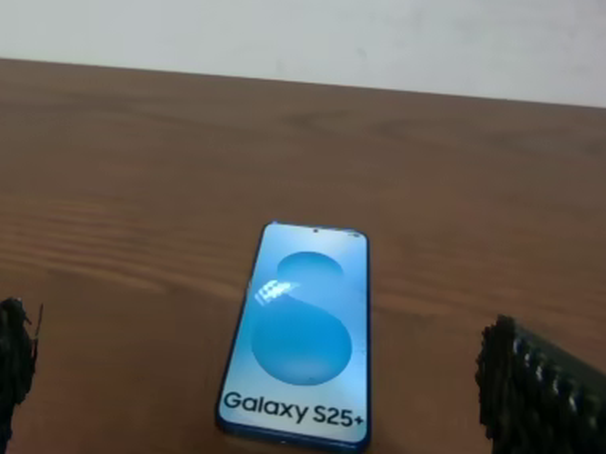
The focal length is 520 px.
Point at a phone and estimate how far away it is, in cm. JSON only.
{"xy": [295, 400], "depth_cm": 25.2}
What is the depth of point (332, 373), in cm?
26.5
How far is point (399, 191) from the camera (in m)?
0.42
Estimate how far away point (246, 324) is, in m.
0.29
